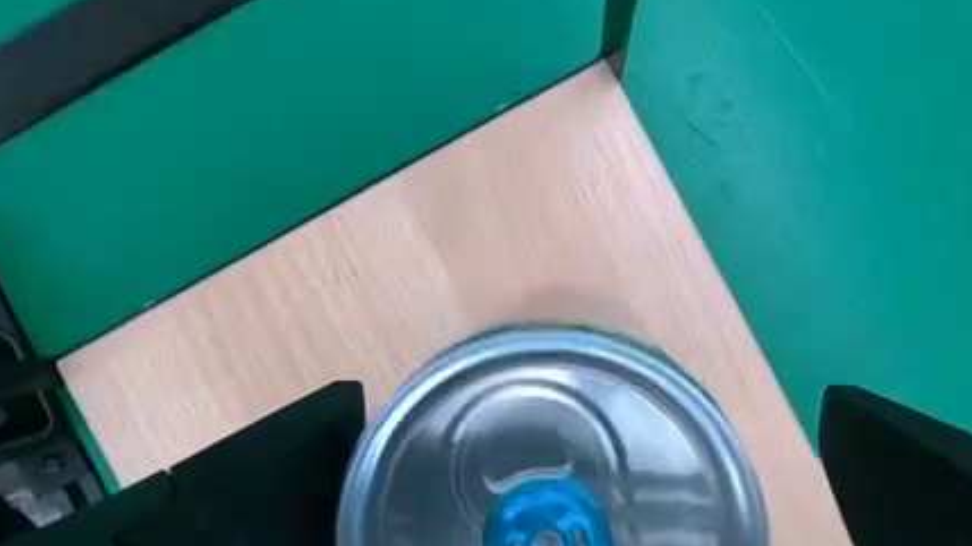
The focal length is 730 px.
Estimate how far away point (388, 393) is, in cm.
22.2
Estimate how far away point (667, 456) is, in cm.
9.1
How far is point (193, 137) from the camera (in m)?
0.27
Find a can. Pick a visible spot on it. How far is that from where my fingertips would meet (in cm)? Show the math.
Where the fingertips would meet: pixel (598, 414), depth ≈ 10.9 cm
Can: pixel (553, 522), depth ≈ 8.8 cm
Ahead = object depth − fingertip depth = 8.8 − 10.9 = -2.1 cm
Right of the fingertips ≈ -0.7 cm
Down from the fingertips ≈ 0.9 cm
Distance = √(ahead² + right² + down²) = √((-2.1)² + (-0.7)² + 0.9²) = 2.4 cm
